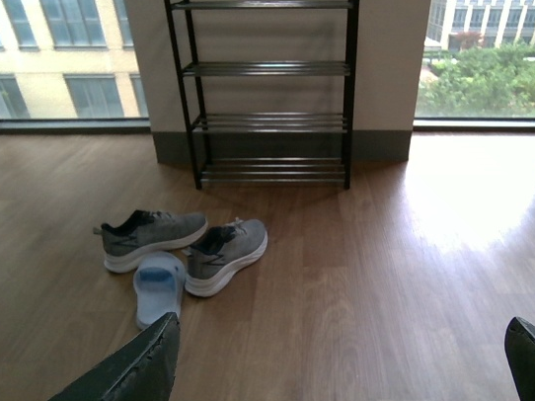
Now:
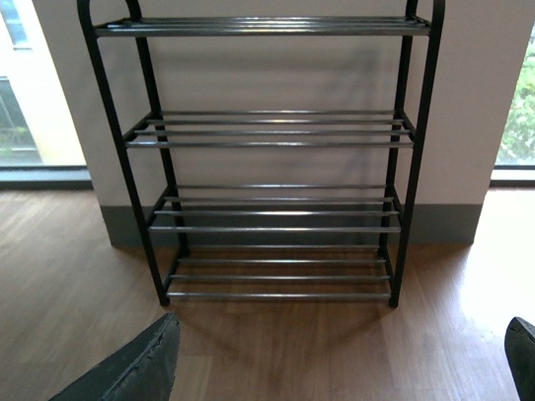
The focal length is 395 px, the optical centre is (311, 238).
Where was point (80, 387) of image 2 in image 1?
on the gripper
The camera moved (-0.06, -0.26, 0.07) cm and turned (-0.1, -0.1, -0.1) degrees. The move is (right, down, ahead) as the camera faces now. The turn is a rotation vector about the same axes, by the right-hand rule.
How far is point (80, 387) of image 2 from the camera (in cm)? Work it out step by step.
In image 1: it moves with the camera, so can't triangulate
Estimated depth: about 7.0 cm
